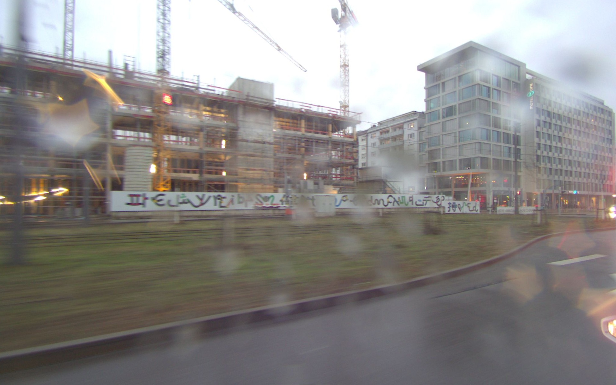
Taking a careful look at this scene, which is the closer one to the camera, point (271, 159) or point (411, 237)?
point (411, 237)

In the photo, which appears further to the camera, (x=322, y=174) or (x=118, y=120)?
(x=322, y=174)

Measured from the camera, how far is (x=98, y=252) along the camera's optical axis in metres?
8.98

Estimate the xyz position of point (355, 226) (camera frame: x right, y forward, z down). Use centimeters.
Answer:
(252, 1750, 172)

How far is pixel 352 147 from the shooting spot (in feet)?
189

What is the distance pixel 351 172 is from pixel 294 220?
33.8m

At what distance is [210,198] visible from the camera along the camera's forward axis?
37.8m

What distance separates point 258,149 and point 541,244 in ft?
137

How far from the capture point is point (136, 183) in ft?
113

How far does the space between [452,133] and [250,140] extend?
164ft

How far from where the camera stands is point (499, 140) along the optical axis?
2892 inches

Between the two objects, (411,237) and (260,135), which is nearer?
(411,237)

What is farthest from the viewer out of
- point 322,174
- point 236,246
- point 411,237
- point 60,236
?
point 322,174

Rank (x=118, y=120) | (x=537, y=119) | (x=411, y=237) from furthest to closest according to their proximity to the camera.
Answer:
(x=537, y=119) → (x=118, y=120) → (x=411, y=237)

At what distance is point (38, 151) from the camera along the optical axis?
3889cm

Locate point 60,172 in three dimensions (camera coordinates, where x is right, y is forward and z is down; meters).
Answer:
(-27.41, 34.68, -2.33)

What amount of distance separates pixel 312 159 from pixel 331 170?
4.61 meters

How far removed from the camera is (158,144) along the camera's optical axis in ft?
128

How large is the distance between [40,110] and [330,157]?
132 ft

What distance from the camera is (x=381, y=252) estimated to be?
815cm

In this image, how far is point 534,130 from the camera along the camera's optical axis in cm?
7830

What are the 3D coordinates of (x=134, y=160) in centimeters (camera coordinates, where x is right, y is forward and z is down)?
(-1923, 3463, -365)

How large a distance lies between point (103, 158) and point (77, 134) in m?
3.93
